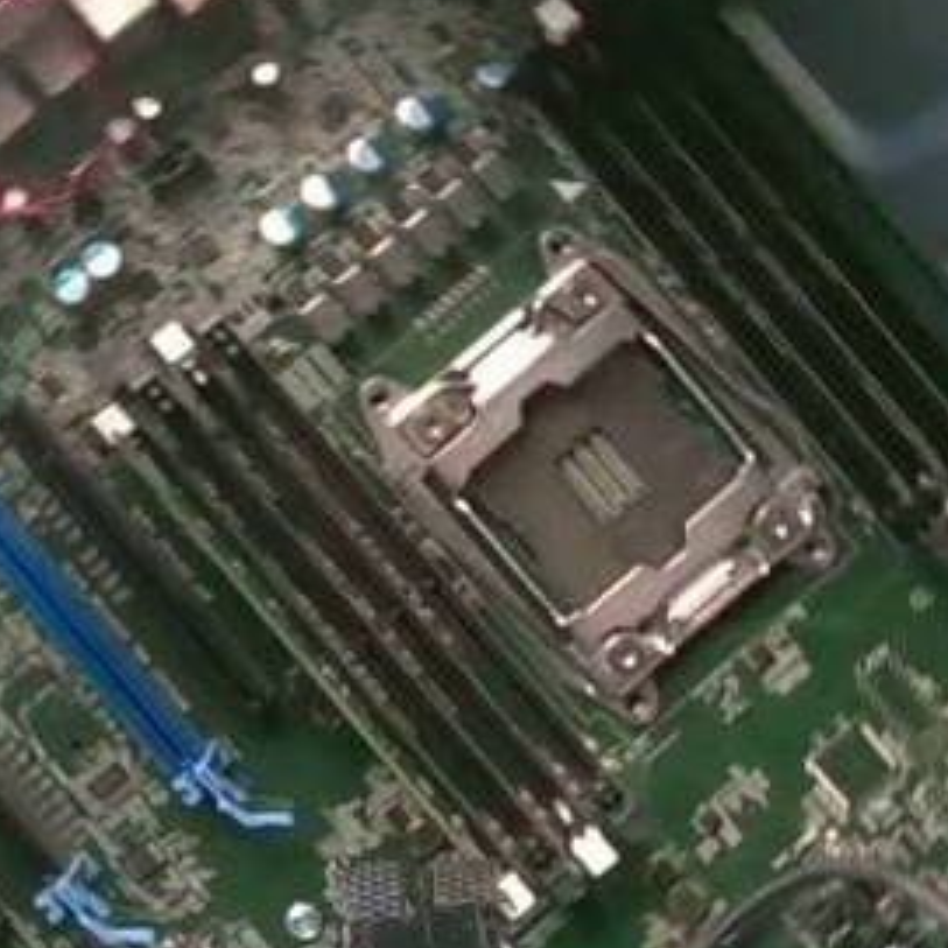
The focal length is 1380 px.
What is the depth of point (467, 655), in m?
0.326
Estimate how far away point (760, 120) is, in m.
0.330
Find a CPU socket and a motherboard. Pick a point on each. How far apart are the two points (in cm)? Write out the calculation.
CPU socket: at (617, 477), depth ≈ 32.7 cm
Motherboard: at (393, 421), depth ≈ 32.6 cm
Gap in the image plane ≈ 5.5 cm
Depth gap = 32.7 - 32.6 = 0.1 cm
Distance = sqrt(gap in the image plane^2 + depth gap^2) = sqrt(5.5^2 + 0.1^2) = 5.5 cm
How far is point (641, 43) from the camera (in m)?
0.328
